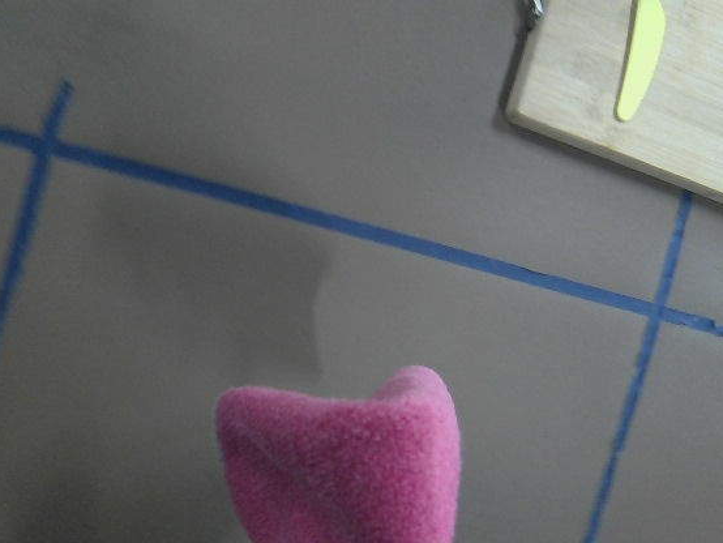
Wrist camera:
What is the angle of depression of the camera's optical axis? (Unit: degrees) 79 deg.
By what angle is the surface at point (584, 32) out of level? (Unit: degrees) 0 deg.
